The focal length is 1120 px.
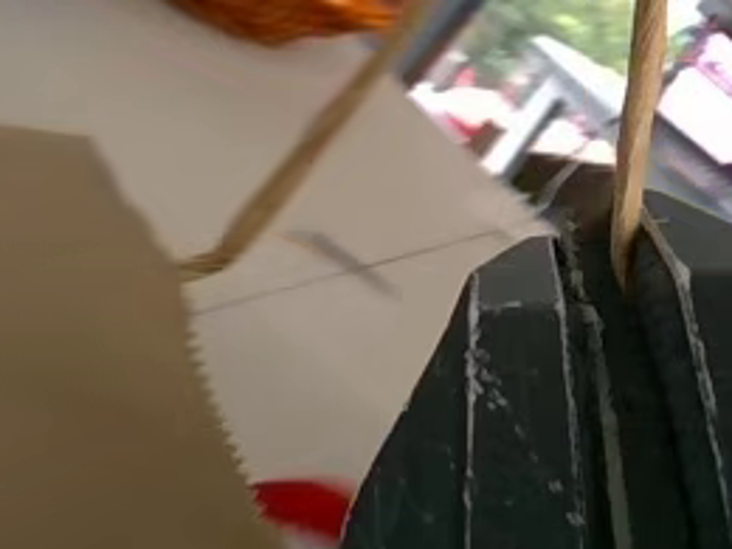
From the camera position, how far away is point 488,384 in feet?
0.222

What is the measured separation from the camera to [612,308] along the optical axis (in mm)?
78

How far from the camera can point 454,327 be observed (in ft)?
0.239

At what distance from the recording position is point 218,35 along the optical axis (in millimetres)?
614
